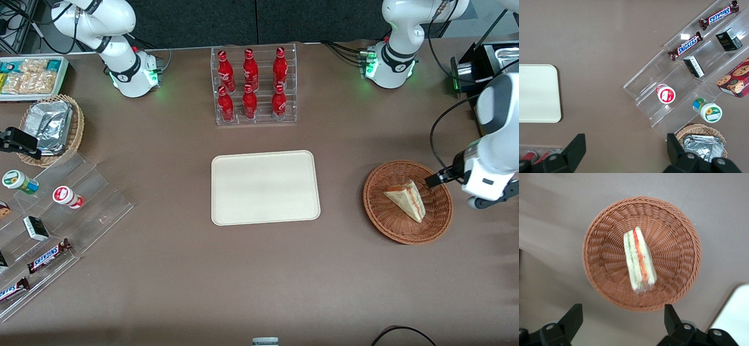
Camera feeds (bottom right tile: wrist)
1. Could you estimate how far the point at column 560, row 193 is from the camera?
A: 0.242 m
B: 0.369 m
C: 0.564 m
B
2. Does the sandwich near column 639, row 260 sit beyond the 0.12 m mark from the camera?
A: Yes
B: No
A
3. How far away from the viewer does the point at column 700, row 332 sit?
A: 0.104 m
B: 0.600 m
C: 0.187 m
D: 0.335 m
A
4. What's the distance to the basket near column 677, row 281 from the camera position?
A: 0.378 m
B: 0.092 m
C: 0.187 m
A
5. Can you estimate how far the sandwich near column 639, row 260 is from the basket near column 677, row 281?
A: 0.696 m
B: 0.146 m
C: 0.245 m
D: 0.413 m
B
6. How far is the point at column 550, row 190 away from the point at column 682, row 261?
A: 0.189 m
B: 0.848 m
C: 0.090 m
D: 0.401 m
D
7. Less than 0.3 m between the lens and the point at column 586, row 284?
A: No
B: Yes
A
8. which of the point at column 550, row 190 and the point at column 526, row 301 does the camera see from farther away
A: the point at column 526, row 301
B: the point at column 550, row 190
A
